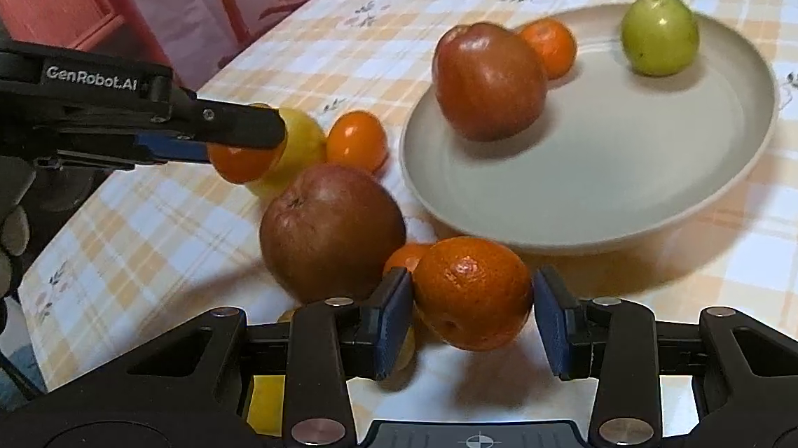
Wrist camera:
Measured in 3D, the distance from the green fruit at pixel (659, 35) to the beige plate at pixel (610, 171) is 82 mm.
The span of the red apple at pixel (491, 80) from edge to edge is 59 mm.
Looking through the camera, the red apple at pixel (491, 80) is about 261 mm away.
